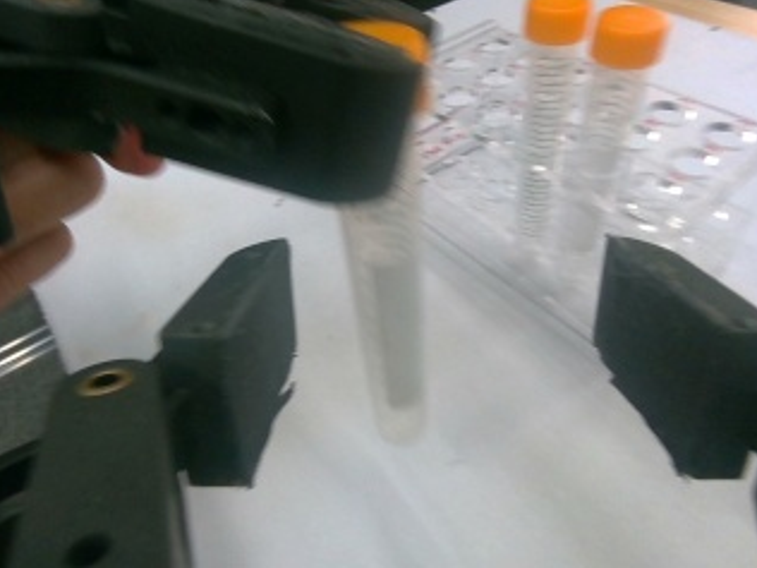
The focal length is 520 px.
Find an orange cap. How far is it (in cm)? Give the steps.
Position in the image: (631, 34)
Endpoints: (595, 37), (664, 37)
Size in the image = 664 - 595 = 69 px
Real size ≈ 1.9 cm
Distance = focal length * real size / size in the image = 520 * 1.9 / 69 = 14.3 cm
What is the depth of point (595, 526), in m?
0.172
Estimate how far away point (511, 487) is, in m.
0.183
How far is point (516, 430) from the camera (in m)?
0.197
